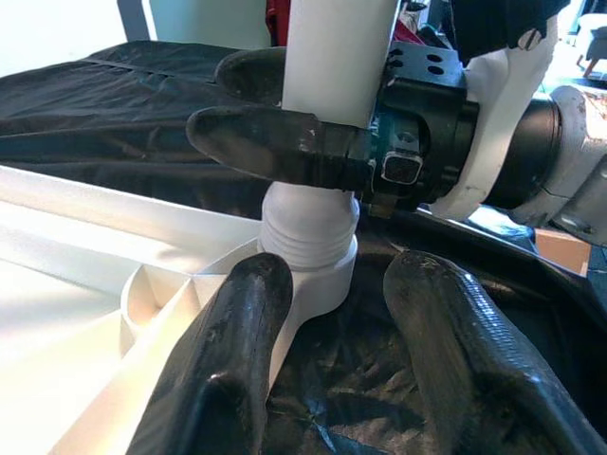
Between the spot at [158, 188] and the spot at [303, 424], the object deeper in the scene is the spot at [158, 188].
The spot at [395, 201] has a depth from the camera of one hundred thirty-four millimetres.
The estimated depth of the spot at [576, 186] from the camera is one hundred twenty-six millimetres.
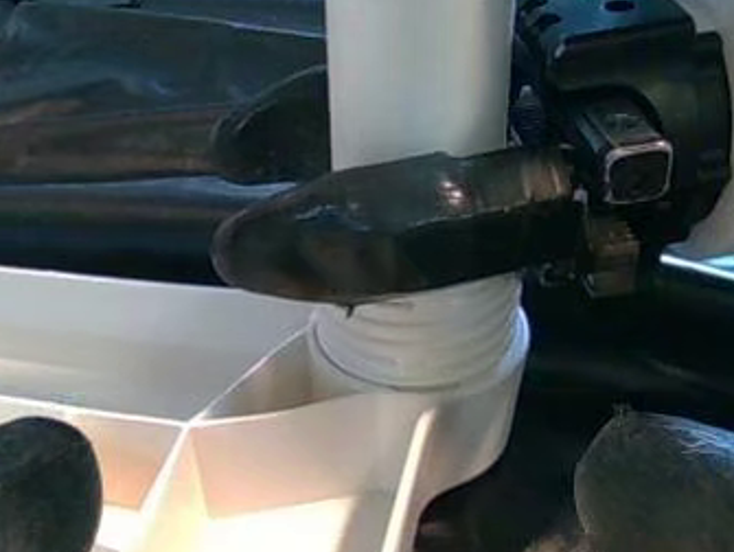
Between the spot at [636, 465] and the spot at [360, 478], the object deeper in the scene is the spot at [360, 478].
The spot at [77, 542] has a depth from the camera of ninety millimetres.
The estimated depth of the spot at [452, 493] from the camera is two hundred millimetres.
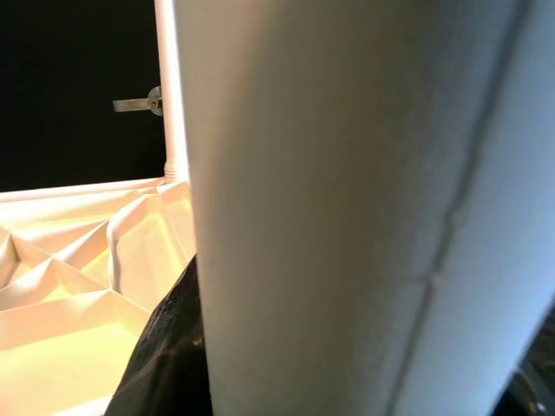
The spot at [374, 344] has a depth from the camera of sixty-one millimetres.
The estimated depth of the spot at [418, 16] from the camera is forty-two millimetres.
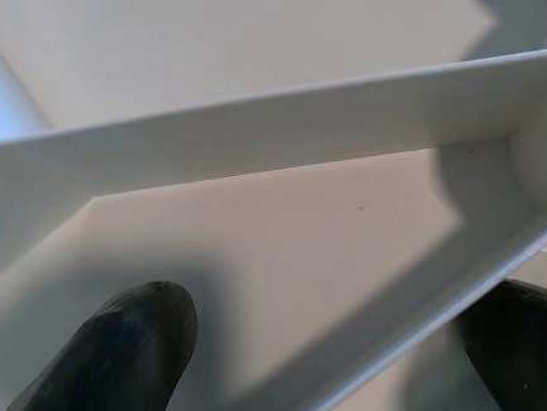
The spot at [74, 260] has a depth from the camera of one hundred eighteen millimetres.
The estimated depth of the spot at [209, 329] from the camera is one hundred ten millimetres.
